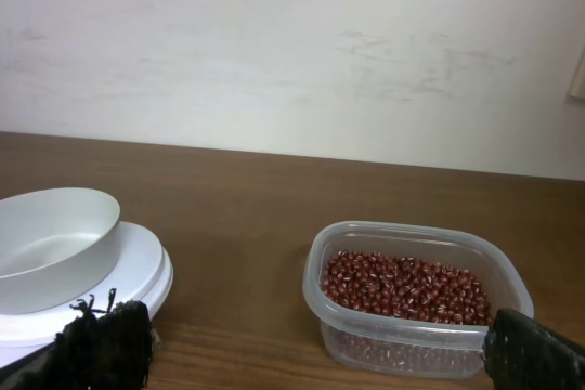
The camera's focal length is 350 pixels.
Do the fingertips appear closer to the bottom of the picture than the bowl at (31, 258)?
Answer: yes
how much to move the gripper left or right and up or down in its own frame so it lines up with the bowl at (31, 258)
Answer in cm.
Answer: left: 25.4 cm; down: 10.4 cm
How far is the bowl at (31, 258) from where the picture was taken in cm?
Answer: 30.1 cm
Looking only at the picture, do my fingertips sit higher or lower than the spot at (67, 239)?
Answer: lower
